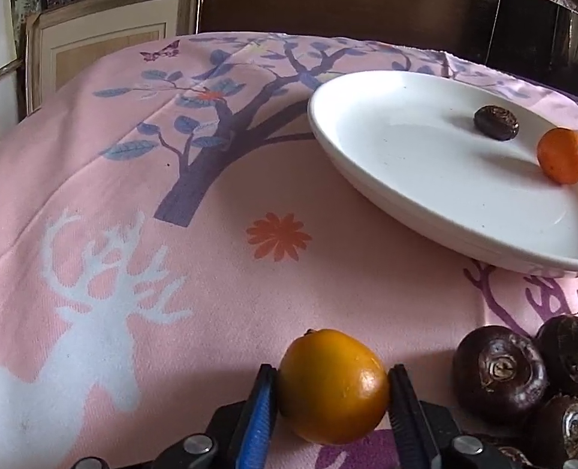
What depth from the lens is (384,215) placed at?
0.203 metres

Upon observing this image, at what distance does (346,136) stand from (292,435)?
19.3 cm

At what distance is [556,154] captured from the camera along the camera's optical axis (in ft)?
0.738

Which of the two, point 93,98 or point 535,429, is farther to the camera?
point 93,98

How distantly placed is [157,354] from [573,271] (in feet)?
0.617

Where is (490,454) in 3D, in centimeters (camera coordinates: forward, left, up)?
(6.3, -4.5, -4.9)

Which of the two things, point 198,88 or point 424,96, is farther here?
point 198,88

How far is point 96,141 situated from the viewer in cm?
25.7

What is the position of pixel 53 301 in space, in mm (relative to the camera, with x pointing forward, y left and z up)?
(150, 115, -28)

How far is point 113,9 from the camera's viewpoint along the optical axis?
2.968 feet

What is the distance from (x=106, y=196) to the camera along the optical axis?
21.0 cm

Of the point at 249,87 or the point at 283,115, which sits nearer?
the point at 283,115

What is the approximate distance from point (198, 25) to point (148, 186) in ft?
3.193

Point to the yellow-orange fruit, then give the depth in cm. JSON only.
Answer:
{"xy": [333, 386], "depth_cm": 9.8}

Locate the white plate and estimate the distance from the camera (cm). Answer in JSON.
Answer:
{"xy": [456, 226], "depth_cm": 14.4}

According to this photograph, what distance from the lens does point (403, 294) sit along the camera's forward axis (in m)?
0.163

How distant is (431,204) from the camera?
0.204 metres

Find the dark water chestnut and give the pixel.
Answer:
(497, 121)

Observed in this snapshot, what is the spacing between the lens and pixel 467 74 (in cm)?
43.8

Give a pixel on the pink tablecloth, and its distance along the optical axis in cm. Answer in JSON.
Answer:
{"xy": [108, 226], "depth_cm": 19.1}

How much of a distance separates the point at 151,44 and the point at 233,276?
1.622ft
